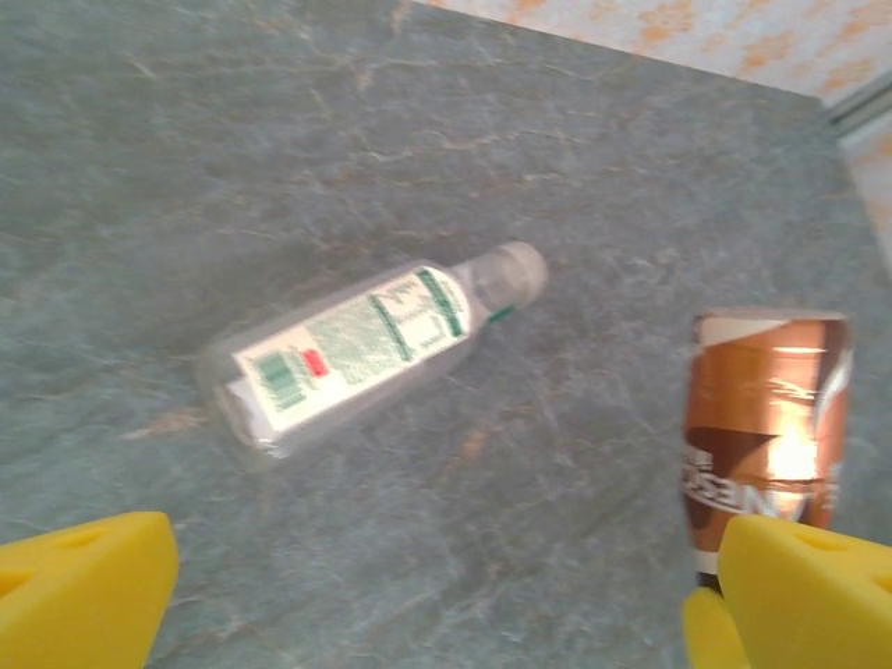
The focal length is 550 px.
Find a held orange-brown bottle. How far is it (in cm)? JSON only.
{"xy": [765, 418], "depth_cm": 20.1}
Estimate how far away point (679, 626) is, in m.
0.355
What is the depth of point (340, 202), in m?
0.345
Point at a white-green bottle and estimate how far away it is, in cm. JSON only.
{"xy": [367, 344], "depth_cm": 25.3}
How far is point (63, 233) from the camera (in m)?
0.275
